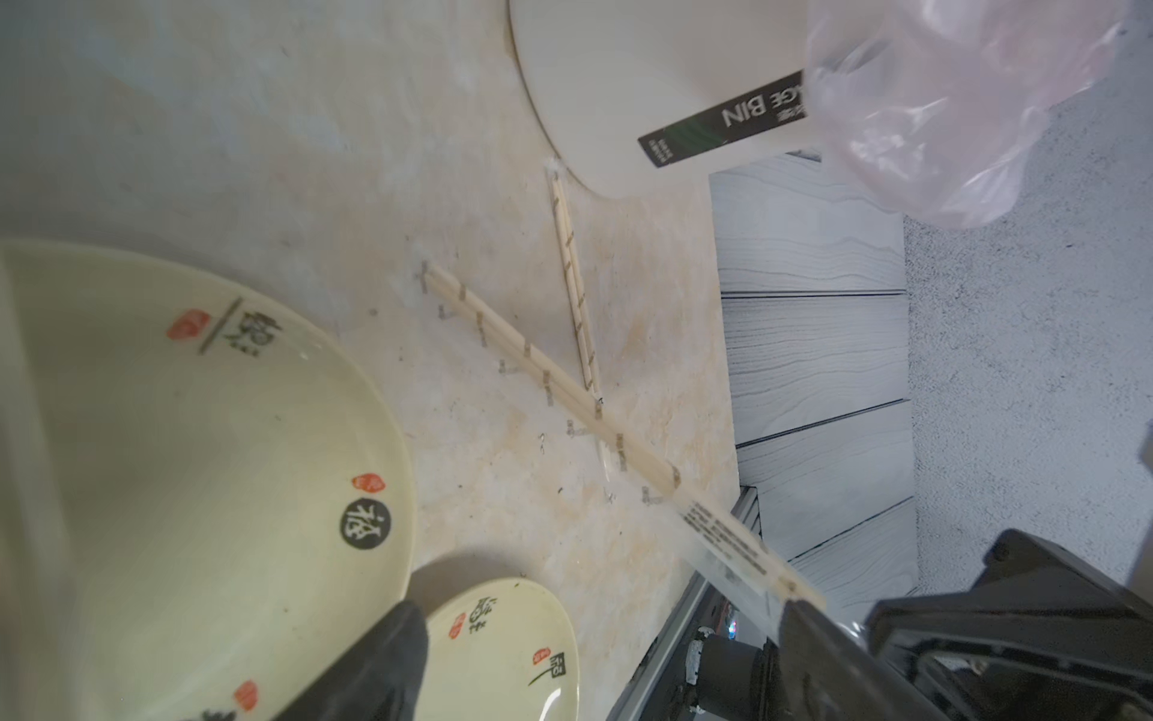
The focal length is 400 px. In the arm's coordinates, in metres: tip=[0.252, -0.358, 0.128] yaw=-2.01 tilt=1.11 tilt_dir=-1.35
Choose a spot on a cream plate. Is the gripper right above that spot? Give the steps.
Cream plate: at (230, 456)
Going straight down, the gripper lands at: (362, 546)
Gap right in the picture ≈ -0.040 m
Gap up in the picture ≈ 0.033 m
Picture right, in the arm's axes = (cos(yaw), sin(yaw)) = (cos(-2.01), sin(-2.01)) = (-0.425, -0.905)
Picture up, in the arm's axes = (-sin(yaw), cos(yaw)) = (0.905, -0.425)
Move = gap right · picture right + gap up · picture up = -0.040 · (-0.425, -0.905) + 0.033 · (0.905, -0.425) = (0.047, 0.022) m
Target = tip + move = (0.252, -0.358) + (0.047, 0.022) = (0.299, -0.336) m
Distance to move = √(0.047² + 0.022²) = 0.052 m
Lined up (within 0.02 m)? 0.052 ≥ 0.02, so no
